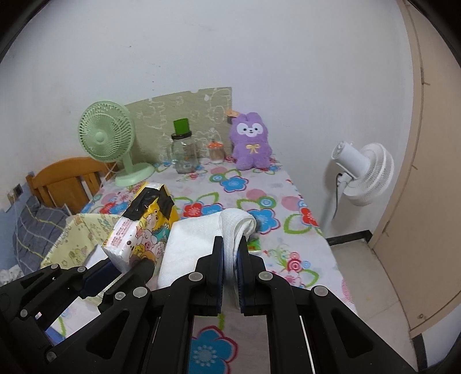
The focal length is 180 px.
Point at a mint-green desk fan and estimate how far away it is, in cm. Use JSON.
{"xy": [108, 138], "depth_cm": 42.8}
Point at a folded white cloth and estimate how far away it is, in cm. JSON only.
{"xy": [201, 238], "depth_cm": 12.9}
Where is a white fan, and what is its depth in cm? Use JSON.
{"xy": [363, 172], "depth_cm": 54.9}
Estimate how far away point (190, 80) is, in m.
0.55
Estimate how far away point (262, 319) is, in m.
0.21
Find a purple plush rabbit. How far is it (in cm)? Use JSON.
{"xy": [252, 141], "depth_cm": 56.7}
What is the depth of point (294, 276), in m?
0.26
